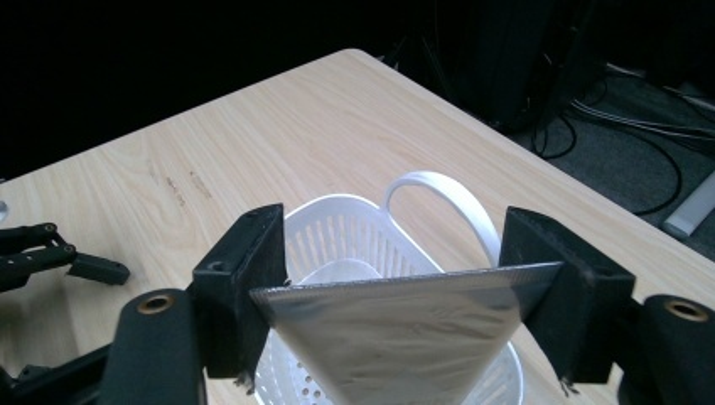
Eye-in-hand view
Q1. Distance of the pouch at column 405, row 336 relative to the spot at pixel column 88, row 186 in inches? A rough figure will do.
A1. 17

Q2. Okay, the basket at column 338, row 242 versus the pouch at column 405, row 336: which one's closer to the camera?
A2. pouch

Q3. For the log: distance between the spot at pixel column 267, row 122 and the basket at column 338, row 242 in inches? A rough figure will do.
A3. 10

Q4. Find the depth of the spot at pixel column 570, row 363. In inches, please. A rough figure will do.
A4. 3

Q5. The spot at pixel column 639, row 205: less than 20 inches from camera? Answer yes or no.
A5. no

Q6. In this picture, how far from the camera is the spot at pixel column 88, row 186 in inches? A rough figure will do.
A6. 16

